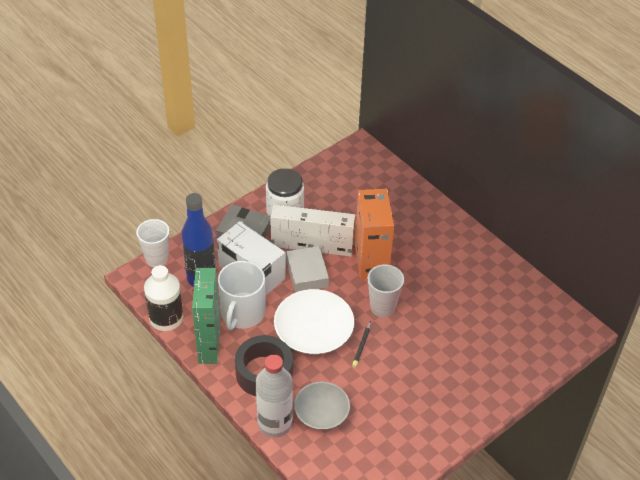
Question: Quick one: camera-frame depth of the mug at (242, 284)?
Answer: 7.0 feet

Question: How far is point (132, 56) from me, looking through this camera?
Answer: 12.5 feet

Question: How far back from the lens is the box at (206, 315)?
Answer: 6.4 feet

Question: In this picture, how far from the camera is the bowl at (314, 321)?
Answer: 7.0 feet

